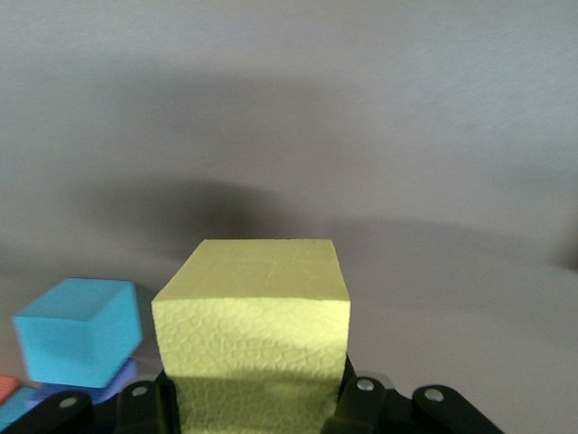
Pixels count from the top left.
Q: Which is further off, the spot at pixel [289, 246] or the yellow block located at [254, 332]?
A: the spot at pixel [289, 246]
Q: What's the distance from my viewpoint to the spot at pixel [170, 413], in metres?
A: 0.119 m
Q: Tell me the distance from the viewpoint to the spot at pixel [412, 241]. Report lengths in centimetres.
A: 26.5 cm
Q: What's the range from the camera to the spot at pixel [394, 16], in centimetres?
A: 22.2 cm
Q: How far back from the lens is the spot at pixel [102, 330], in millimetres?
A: 274 mm
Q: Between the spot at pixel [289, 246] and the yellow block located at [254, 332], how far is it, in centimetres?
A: 5.1 cm
